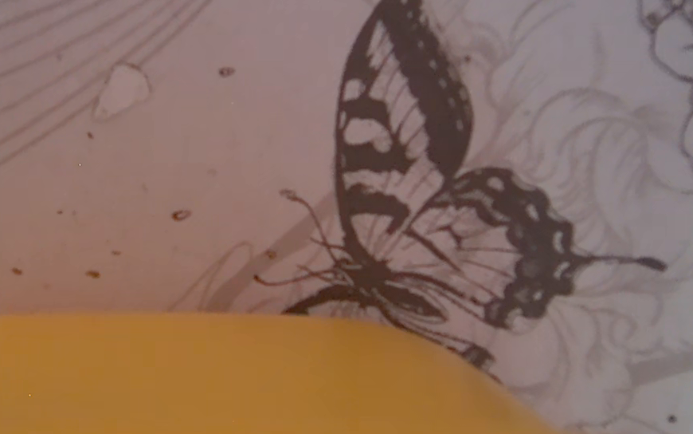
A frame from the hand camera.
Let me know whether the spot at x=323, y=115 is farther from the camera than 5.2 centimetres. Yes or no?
yes
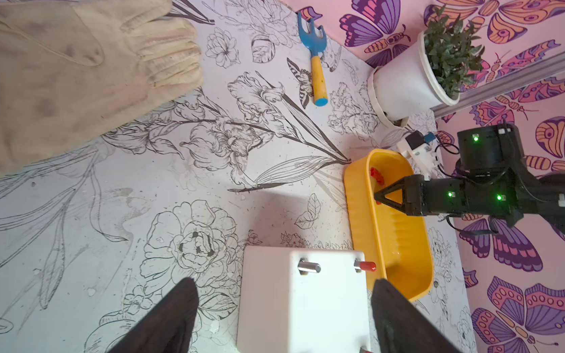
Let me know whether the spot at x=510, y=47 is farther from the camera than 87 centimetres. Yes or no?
no
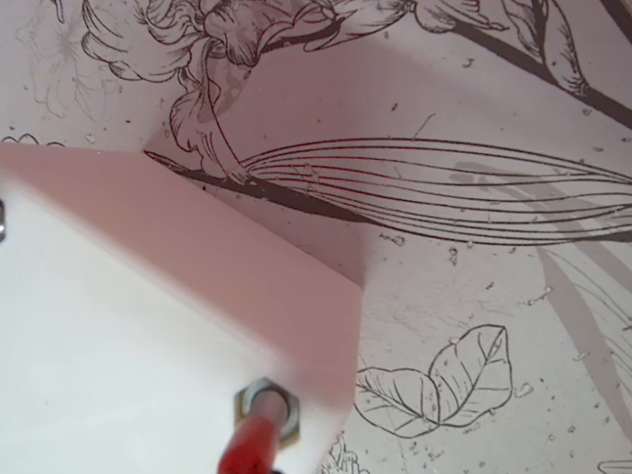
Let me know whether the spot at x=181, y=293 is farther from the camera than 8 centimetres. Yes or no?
yes
